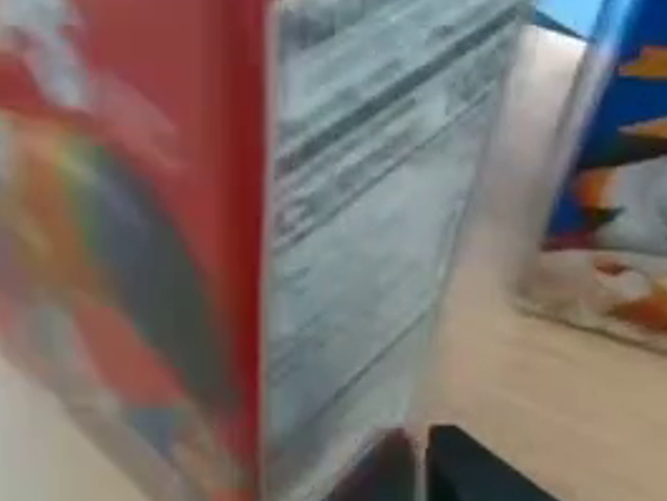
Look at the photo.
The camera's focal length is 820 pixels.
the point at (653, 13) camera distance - 4.7 inches
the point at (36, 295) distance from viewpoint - 4.5 inches
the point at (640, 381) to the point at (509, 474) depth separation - 3.1 inches
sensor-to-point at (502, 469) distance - 3.4 inches
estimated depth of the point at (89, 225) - 3.4 inches
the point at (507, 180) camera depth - 7.8 inches
